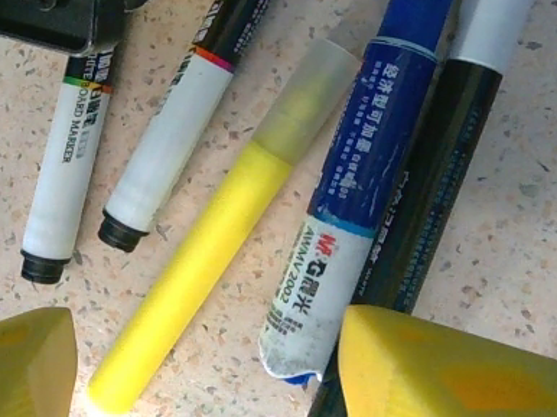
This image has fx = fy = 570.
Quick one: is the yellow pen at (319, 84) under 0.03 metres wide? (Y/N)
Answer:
Y
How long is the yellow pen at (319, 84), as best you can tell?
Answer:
0.128 metres
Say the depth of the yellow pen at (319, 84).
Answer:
0.159 metres
